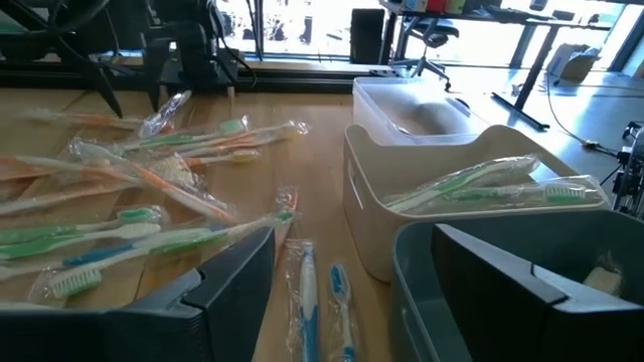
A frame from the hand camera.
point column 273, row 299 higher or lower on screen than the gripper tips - lower
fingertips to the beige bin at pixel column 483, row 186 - 0.236 metres
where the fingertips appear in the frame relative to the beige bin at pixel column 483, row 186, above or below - below
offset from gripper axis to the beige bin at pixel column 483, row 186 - 0.133 metres right, then 0.056 metres down
